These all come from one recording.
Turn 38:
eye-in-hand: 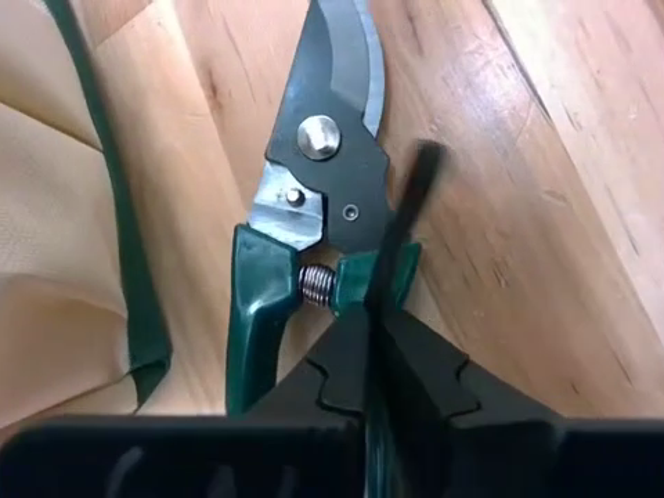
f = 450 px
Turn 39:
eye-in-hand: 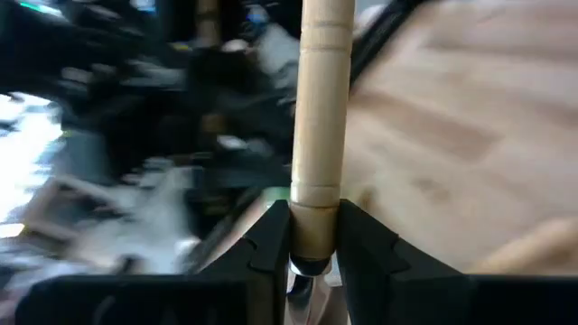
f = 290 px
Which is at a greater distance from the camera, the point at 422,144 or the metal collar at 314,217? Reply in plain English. The point at 422,144 is more distant.
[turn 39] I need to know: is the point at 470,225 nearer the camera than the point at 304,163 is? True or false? false
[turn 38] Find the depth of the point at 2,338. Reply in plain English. The depth is 4.0 inches.
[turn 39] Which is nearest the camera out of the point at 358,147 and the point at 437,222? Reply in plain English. The point at 437,222 is closer to the camera.
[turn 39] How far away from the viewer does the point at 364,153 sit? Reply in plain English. The point at 364,153 sits about 16.8 inches away.
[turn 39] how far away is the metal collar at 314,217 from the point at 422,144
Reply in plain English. approx 12.1 inches
